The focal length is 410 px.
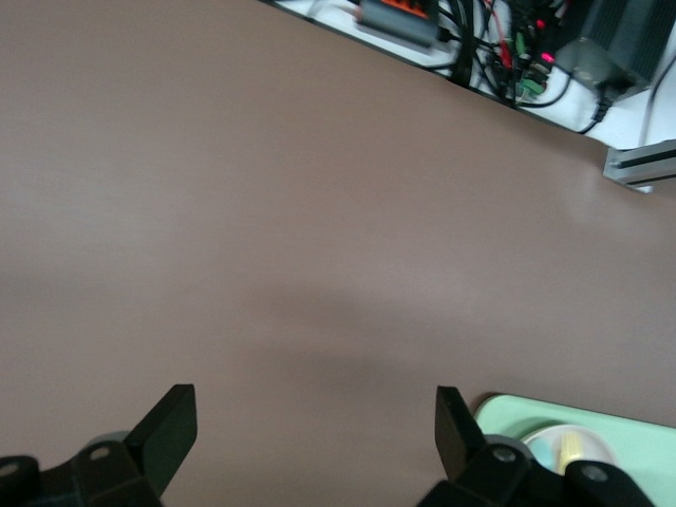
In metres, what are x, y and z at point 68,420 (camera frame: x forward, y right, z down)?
(0.377, -0.254, 0.152)

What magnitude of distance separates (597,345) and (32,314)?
2.141 feet

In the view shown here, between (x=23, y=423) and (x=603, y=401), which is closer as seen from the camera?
(x=23, y=423)

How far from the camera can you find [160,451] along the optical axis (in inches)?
4.83

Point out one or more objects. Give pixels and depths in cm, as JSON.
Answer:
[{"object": "tray", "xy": [650, 449], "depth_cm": 55.0}]

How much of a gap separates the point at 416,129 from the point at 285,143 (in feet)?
0.509

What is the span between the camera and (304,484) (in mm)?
436

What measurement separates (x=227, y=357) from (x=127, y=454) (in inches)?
12.64

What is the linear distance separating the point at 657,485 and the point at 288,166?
64.4cm

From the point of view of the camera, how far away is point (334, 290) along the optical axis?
1.470 ft

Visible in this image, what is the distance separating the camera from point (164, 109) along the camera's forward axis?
0.404m

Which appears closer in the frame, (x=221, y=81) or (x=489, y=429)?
(x=221, y=81)

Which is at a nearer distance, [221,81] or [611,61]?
[221,81]

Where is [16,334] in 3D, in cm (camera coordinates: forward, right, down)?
(36.8, -29.4, 6.9)

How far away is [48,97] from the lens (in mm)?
377

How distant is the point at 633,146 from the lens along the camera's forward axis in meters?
0.567

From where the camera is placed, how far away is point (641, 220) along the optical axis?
567 mm

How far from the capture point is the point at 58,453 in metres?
0.375
